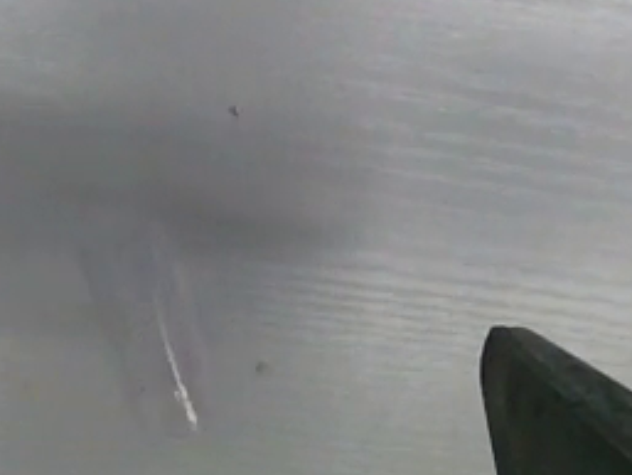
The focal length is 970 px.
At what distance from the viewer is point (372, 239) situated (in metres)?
0.185

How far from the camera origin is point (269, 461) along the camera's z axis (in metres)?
0.197

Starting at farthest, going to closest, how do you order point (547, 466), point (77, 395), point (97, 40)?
point (77, 395), point (97, 40), point (547, 466)

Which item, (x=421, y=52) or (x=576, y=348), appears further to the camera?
(x=576, y=348)

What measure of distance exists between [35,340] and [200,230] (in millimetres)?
38

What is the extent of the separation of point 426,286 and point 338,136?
0.117 ft

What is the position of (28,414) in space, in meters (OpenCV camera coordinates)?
(-0.056, 0.034, 0.184)

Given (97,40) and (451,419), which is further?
(451,419)

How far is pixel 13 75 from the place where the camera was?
0.537ft

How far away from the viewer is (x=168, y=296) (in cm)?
18.2

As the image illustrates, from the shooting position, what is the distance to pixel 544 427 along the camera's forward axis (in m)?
0.121

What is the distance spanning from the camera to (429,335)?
19.4 cm

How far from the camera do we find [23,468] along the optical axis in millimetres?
188

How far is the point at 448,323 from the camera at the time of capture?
0.636 ft

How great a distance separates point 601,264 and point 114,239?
96 millimetres

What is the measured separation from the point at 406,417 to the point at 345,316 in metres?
0.027

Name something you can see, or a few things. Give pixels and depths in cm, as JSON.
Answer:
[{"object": "cap", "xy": [146, 335], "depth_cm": 18.3}]

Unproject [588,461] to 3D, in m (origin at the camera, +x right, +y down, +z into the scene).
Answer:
(0.029, 0.024, 0.105)
